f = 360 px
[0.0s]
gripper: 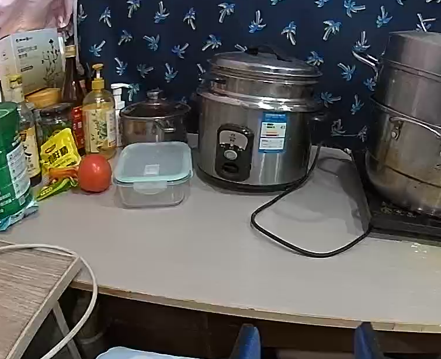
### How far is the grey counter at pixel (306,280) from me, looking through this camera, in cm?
48.1 centimeters

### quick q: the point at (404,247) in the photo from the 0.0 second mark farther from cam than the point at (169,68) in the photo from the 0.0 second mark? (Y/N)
N

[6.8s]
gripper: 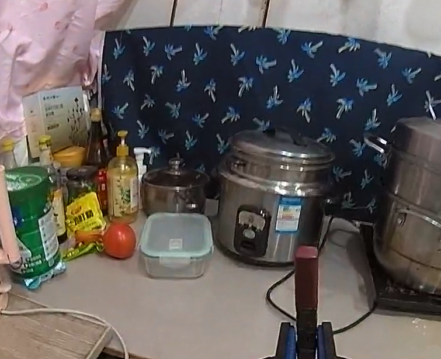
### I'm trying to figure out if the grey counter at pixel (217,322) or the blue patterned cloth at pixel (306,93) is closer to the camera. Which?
the grey counter

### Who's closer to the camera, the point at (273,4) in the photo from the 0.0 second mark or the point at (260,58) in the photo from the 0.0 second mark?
the point at (260,58) in the photo from the 0.0 second mark

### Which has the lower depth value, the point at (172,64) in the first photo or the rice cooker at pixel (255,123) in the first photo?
the rice cooker at pixel (255,123) in the first photo

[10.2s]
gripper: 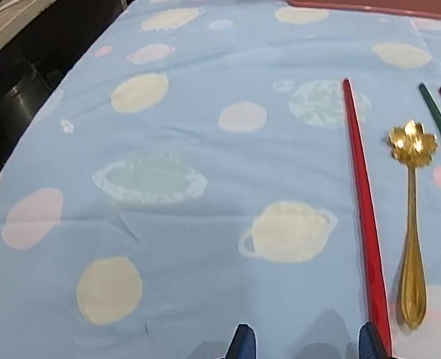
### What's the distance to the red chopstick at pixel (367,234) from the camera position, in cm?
15.0 centimeters

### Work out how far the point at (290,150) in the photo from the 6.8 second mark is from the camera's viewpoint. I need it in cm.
69.2 centimeters

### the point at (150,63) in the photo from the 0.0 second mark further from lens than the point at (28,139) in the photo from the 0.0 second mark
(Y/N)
Y

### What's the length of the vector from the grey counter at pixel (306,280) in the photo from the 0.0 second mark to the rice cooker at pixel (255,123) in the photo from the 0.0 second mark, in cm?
30.1 centimeters

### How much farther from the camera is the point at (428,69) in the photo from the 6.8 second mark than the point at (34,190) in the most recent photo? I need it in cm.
57.4 centimeters

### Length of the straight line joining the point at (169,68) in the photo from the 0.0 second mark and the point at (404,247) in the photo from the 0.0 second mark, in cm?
75.8 centimeters

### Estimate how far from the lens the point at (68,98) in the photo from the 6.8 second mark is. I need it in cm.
95.0 centimeters

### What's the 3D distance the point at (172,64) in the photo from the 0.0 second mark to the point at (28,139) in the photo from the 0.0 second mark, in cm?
43.9 centimeters

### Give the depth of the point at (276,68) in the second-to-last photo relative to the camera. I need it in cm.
90.2 centimeters

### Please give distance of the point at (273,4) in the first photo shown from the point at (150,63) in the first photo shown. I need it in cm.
37.3 centimeters

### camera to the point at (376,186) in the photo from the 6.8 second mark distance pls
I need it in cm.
95.4 centimeters

